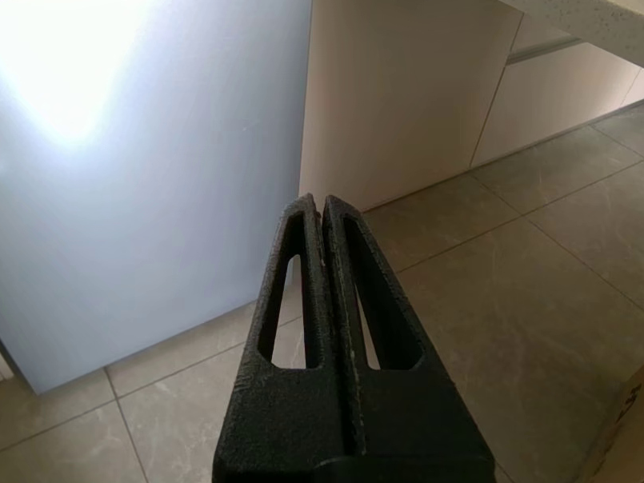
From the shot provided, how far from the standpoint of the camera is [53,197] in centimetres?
74.6

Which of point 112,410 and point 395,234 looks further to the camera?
point 395,234

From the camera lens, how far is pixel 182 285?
103.3cm

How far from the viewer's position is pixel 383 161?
1291 millimetres

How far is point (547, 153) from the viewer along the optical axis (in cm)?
172.3

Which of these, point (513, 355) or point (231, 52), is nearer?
point (231, 52)

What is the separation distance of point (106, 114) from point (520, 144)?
127.4cm

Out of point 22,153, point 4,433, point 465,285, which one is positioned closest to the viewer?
point 22,153

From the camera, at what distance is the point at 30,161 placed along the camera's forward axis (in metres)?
0.690

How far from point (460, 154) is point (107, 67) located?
1.031 m

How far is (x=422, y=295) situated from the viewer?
1.298m

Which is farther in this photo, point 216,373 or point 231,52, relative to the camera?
point 216,373

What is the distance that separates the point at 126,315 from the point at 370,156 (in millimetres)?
658

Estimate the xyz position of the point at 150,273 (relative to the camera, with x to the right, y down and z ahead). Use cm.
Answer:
(-32.7, 6.0, 96.4)

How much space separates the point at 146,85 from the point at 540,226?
1.164 meters

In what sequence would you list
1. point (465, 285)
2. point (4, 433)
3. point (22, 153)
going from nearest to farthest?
point (22, 153)
point (4, 433)
point (465, 285)

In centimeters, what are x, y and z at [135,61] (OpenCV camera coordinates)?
(-25.8, -24.8, 68.8)

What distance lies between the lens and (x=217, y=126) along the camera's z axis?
83.5 centimetres

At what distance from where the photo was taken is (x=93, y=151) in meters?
0.736

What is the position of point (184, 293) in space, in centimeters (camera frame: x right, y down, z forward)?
(-28.6, 10.4, 105.4)

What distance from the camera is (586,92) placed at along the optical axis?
5.351 feet

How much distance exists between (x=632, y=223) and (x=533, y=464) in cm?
82.5

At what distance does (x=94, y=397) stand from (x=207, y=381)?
0.765ft
